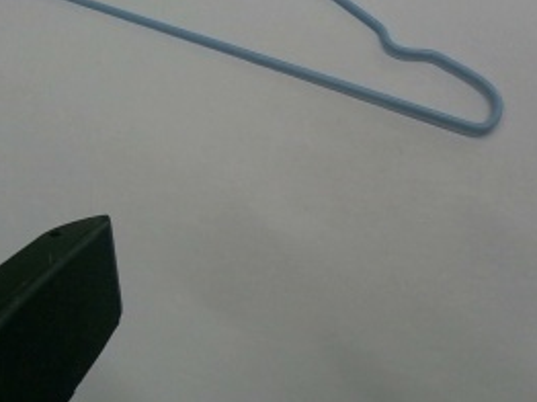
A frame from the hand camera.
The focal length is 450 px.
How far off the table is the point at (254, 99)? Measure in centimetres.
0.0 cm
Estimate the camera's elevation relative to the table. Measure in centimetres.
17.4 cm
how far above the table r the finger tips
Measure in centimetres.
7.4 cm
